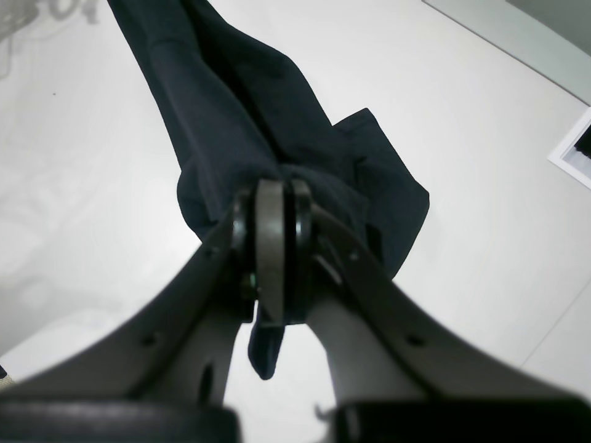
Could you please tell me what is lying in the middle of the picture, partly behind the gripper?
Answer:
A piece of dark fabric
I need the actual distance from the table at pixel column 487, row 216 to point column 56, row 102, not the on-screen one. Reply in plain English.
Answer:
Around 58.0 cm.
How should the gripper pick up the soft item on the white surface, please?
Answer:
Pinch a raised fold and lift gently
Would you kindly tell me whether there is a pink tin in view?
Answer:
No, there isn't.
